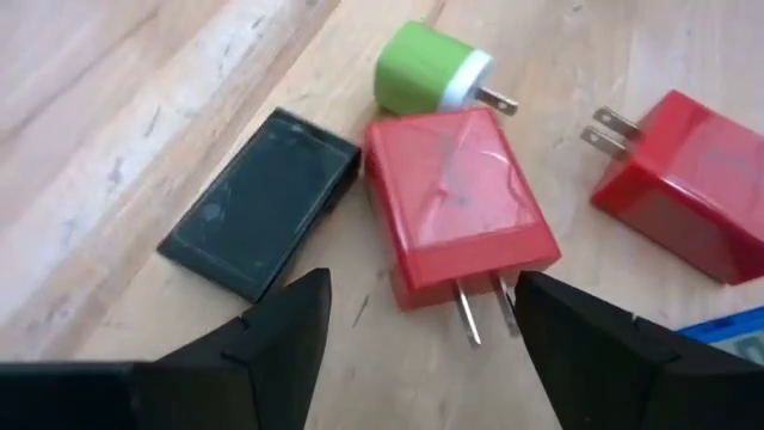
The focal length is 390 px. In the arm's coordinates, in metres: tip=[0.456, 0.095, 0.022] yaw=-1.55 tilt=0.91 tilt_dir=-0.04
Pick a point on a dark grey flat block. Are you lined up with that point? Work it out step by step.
Dark grey flat block: pixel (264, 204)
Spot straight below the gripper: (420, 282)
Gap right in the picture ≈ -0.048 m
Gap up in the picture ≈ 0.023 m
Picture right, in the arm's axes = (cos(yaw), sin(yaw)) = (cos(-1.55), sin(-1.55)) = (0.021, -1.000)
Picture up, in the arm's axes = (-sin(yaw), cos(yaw)) = (1.000, 0.021)
Move = gap right * picture right + gap up * picture up = -0.048 * (0.021, -1.000) + 0.023 * (1.000, 0.021) = (0.022, 0.048) m
Goal = tip + move = (0.456, 0.095) + (0.022, 0.048) = (0.478, 0.143) m
Distance to move = sqrt(0.022^2 + 0.048^2) = 0.053 m
Lined up (within 0.02 m)? 0.053 >= 0.02, so no
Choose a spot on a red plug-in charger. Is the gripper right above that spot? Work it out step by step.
Red plug-in charger: pixel (460, 204)
Spot straight below the gripper: (420, 282)
Gap right in the picture ≈ 0.010 m
Gap up in the picture ≈ 0.020 m
Picture right, in the arm's axes = (cos(yaw), sin(yaw)) = (cos(-1.55), sin(-1.55)) = (0.021, -1.000)
Picture up, in the arm's axes = (-sin(yaw), cos(yaw)) = (1.000, 0.021)
Move = gap right * picture right + gap up * picture up = 0.010 * (0.021, -1.000) + 0.020 * (1.000, 0.021) = (0.020, -0.010) m
Goal = tip + move = (0.456, 0.095) + (0.020, -0.010) = (0.476, 0.085) m
Distance to move = sqrt(0.020^2 + (-0.010)^2) = 0.022 m
Lined up (within 0.02 m)? 0.022 >= 0.02, so no
